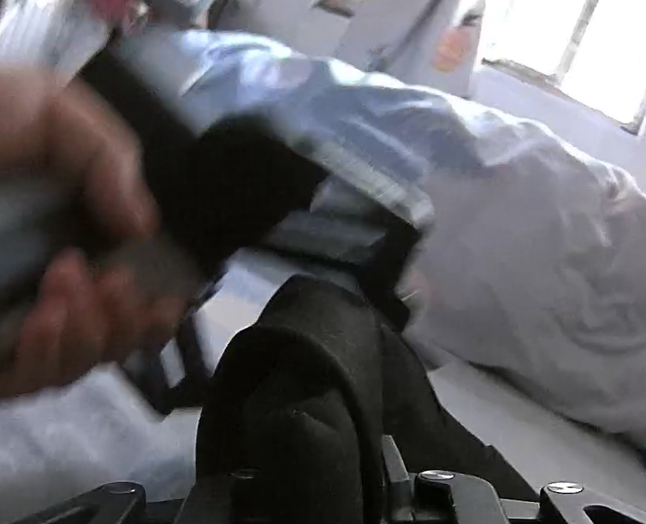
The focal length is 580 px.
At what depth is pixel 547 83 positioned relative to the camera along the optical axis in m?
1.32

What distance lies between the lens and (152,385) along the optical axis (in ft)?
0.68

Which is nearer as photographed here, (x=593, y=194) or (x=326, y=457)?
(x=326, y=457)

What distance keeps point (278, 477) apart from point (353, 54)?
4.712 ft

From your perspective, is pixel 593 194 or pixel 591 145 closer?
pixel 593 194

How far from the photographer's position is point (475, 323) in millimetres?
651

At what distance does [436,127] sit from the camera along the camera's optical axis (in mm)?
750

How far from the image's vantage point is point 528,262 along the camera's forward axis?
0.65 metres

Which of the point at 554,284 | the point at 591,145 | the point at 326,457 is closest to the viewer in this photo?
the point at 326,457

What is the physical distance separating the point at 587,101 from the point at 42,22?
1226 mm

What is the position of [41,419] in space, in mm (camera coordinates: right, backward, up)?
(-144, -269, -78)

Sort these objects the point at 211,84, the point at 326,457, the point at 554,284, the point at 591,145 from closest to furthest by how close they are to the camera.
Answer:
the point at 326,457 → the point at 554,284 → the point at 211,84 → the point at 591,145

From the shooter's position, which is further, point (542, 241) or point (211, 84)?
point (211, 84)

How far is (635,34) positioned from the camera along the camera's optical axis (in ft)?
4.12

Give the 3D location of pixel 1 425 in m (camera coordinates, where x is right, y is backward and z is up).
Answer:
(-0.156, -0.247, -0.076)

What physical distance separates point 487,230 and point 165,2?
2.760ft

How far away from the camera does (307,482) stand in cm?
8.2

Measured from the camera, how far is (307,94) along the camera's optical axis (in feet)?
2.61

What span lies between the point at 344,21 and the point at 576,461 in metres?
1.25

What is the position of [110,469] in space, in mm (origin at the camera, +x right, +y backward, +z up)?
(-105, -264, -100)

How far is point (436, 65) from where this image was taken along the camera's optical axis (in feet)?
4.30

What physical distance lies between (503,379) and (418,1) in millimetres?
1010

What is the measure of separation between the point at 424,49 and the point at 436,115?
2.072ft
